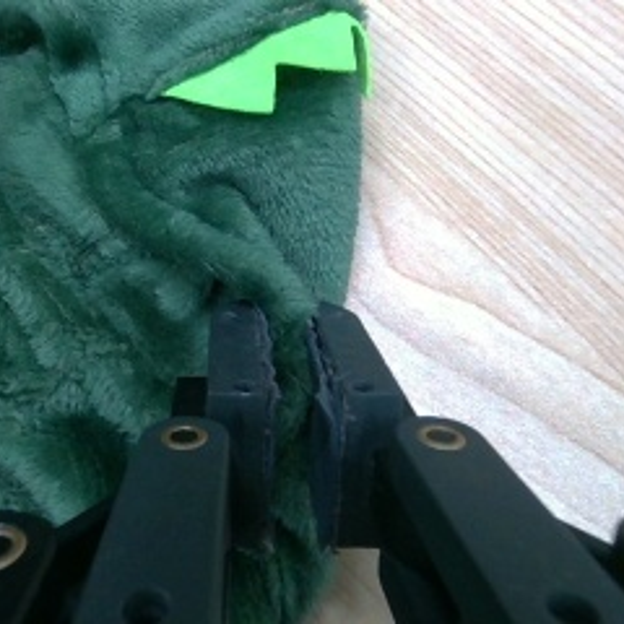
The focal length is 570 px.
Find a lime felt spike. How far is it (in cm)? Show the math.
Pixel: (323, 45)
Edge pixels: (164, 91), (367, 48)
Apparent size = sqrt((367 - 164)^2 + (91 - 48)^2) = 208 px
Real size: about 4.0 cm
Depth = focal length * real size / apparent size = 570 * 4.0 / 208 = 11.0 cm
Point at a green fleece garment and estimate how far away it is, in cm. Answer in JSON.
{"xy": [45, 211], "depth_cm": 10.3}
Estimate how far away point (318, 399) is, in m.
0.079
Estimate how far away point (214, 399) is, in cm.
7.4
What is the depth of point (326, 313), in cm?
9.2
